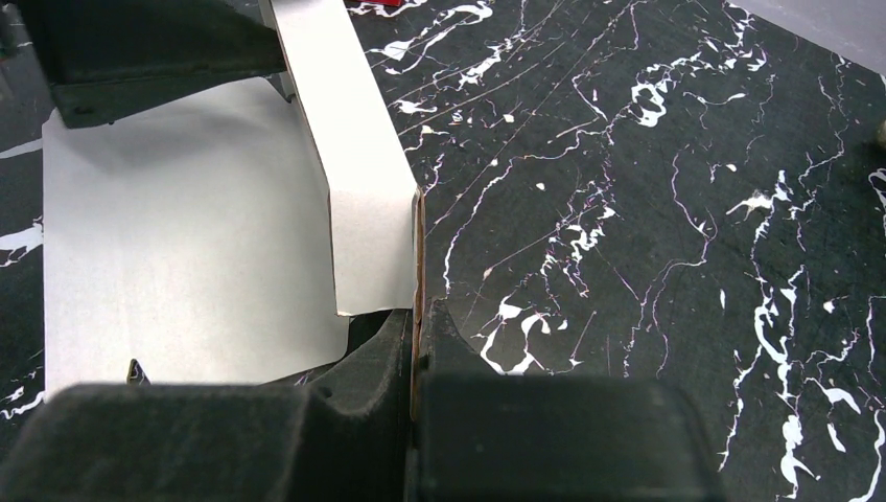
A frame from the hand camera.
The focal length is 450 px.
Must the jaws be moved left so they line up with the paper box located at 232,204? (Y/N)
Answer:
Y
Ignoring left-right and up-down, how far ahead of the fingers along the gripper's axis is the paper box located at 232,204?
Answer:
2.4 in
